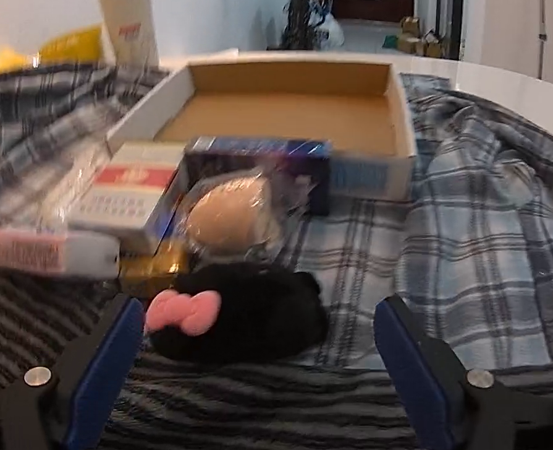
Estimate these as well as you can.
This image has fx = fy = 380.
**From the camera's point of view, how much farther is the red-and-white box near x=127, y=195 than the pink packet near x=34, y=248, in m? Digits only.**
0.059

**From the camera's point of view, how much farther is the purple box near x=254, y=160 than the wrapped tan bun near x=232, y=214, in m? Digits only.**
0.035

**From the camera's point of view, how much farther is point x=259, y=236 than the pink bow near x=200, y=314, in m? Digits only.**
0.069

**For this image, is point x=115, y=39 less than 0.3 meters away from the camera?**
no

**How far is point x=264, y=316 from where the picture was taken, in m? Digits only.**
0.148

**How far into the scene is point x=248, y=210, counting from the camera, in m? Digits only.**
0.204

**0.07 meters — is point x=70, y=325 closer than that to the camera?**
no

